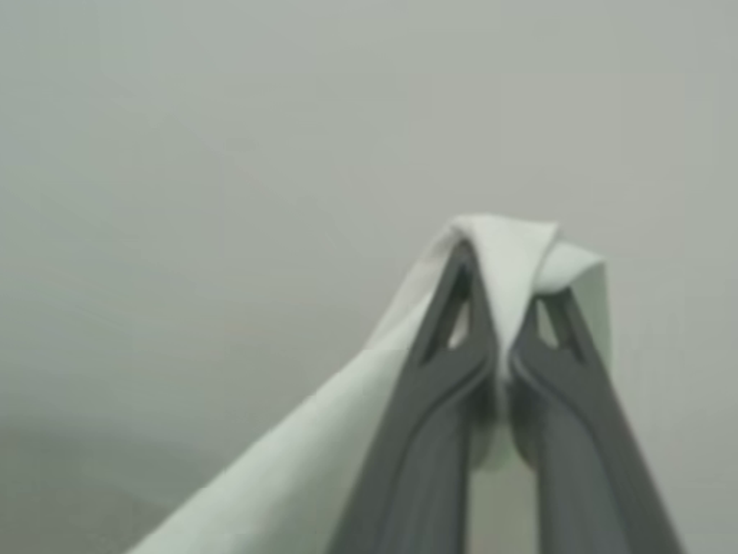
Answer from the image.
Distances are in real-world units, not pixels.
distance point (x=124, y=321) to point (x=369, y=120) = 38.2 centimeters
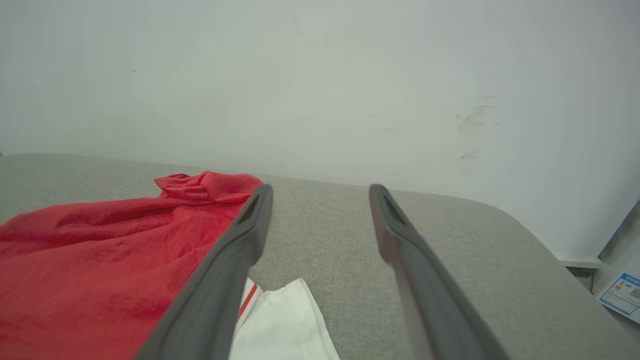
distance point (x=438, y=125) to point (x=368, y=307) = 50.0 centimeters
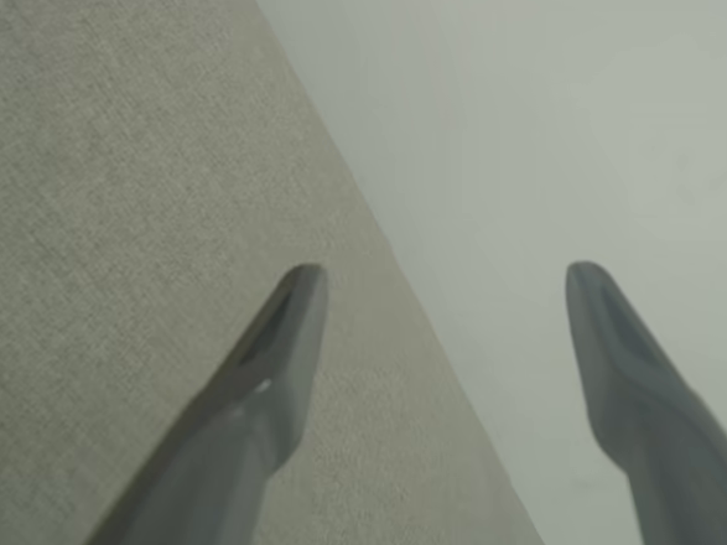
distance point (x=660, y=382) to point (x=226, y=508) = 5.4 centimeters
